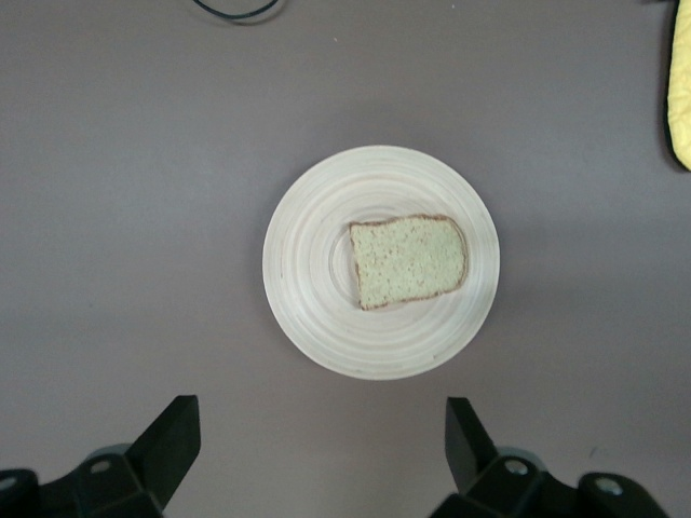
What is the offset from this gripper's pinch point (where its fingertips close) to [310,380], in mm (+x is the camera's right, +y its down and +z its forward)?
(-45, 105, 435)

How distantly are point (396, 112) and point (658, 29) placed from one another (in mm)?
350

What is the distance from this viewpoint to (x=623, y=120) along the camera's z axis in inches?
21.64

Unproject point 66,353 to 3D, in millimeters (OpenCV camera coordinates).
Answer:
(-401, 128, 589)

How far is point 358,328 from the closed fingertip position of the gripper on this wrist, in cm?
40.5

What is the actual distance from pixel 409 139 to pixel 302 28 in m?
0.198

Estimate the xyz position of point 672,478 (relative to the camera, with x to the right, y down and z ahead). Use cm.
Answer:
(47.6, 31.7, 61.3)

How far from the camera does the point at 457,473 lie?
13.3cm

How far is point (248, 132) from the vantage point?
21.78 inches

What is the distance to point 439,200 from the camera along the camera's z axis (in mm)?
535

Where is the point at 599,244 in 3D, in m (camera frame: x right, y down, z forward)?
(0.345, -0.026, 0.571)

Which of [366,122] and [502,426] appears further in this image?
[502,426]

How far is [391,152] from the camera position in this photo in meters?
0.519

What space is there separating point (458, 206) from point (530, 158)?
0.420 feet

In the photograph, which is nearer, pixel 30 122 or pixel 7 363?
pixel 30 122

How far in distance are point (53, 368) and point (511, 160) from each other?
70.2 cm

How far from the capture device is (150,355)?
0.590 meters

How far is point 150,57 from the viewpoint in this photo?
21.23 inches

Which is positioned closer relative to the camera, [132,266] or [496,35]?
[496,35]

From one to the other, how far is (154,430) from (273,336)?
1.551ft

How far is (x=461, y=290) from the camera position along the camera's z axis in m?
0.546

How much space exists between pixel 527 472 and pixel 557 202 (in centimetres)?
53.8

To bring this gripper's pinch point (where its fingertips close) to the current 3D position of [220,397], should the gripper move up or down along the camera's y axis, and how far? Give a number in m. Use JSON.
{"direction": "down", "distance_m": 0.131}

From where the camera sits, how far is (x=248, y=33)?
0.536 meters

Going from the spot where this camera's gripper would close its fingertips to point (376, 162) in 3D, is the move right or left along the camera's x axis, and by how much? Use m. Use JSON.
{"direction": "right", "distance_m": 0.045}
